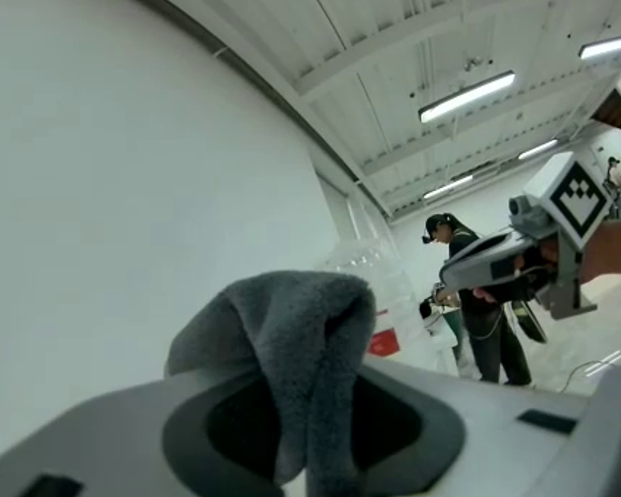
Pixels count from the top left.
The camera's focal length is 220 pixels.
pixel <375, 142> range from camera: 2.55 meters.
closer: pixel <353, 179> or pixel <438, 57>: Pixel <438, 57>.
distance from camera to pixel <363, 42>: 1.21 meters.
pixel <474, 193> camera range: 4.28 meters.
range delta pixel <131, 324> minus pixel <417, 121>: -1.98 meters.
